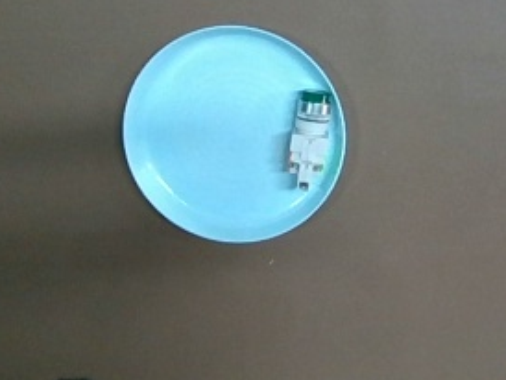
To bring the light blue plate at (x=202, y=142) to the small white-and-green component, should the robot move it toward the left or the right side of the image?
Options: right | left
right
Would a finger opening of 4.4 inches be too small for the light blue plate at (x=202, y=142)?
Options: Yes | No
Yes
